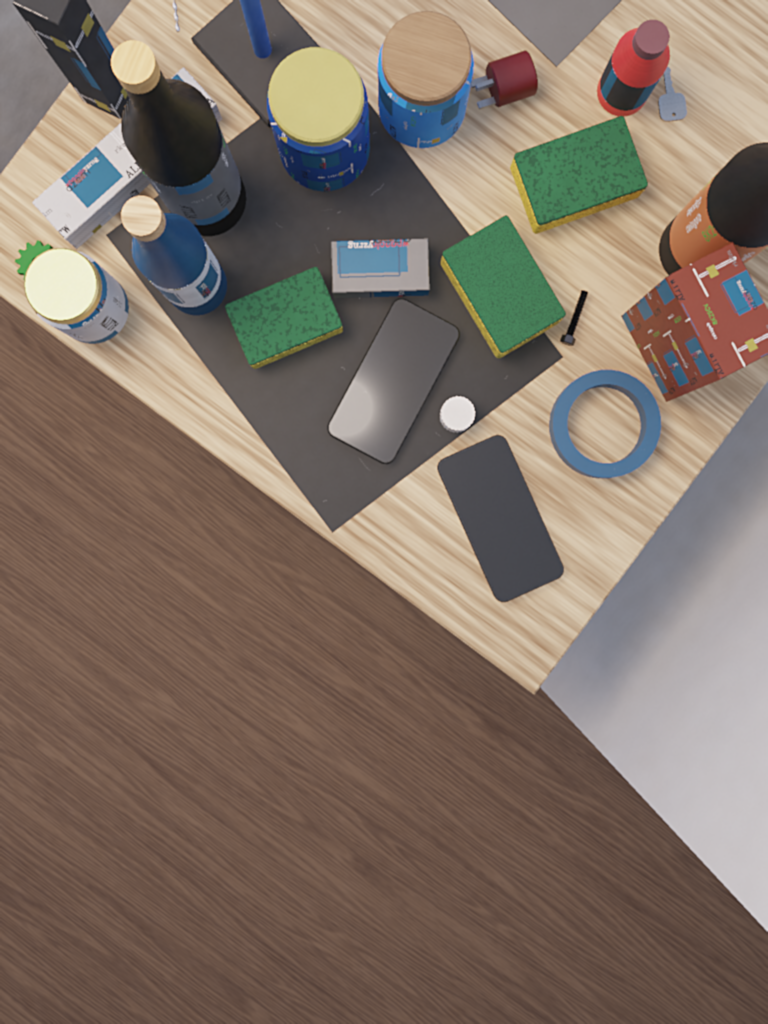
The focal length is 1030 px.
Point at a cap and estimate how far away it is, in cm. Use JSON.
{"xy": [457, 414], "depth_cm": 98.4}
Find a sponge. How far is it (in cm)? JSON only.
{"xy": [284, 318], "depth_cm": 98.2}
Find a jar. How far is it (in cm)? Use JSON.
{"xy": [76, 295], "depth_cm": 90.8}
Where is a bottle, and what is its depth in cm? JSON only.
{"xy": [174, 257], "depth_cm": 84.6}
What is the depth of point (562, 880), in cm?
161.4
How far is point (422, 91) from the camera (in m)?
0.900
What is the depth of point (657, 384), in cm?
100.9
